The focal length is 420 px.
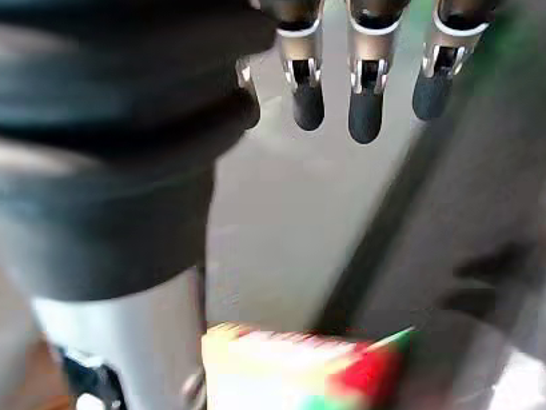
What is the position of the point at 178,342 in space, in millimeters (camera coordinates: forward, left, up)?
(72, 16, -23)

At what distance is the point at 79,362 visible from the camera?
0.07m

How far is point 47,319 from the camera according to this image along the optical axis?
65mm

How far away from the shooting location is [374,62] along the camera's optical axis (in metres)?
0.16

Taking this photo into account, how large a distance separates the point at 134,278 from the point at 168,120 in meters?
0.02

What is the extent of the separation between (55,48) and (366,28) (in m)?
0.12

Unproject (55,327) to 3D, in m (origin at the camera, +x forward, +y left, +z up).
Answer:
(0.065, 0.033, -0.019)

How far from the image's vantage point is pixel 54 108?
4.8 cm

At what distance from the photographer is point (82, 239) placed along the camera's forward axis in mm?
56

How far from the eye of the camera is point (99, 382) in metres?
0.07

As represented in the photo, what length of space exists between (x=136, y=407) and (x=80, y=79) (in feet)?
0.19

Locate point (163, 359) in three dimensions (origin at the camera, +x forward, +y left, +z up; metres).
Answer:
(0.072, 0.018, -0.026)

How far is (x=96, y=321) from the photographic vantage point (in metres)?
0.06

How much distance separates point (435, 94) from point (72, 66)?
14.8 centimetres

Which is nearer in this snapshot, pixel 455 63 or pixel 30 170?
pixel 30 170

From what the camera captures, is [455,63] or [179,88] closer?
[179,88]

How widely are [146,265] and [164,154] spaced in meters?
0.02

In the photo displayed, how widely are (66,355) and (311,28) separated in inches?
4.88

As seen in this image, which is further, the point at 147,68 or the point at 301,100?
the point at 301,100

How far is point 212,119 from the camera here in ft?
0.19

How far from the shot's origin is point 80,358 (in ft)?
0.22
